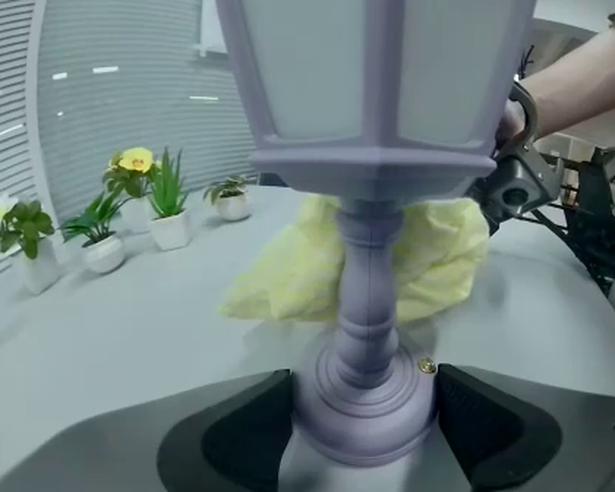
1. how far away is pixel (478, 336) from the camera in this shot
11.5 cm
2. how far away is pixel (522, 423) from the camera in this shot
2.8 cm
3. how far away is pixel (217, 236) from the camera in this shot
34.1 cm
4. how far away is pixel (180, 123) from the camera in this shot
72.0 cm
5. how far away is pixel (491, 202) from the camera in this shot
12.3 cm
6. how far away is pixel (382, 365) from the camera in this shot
6.8 cm
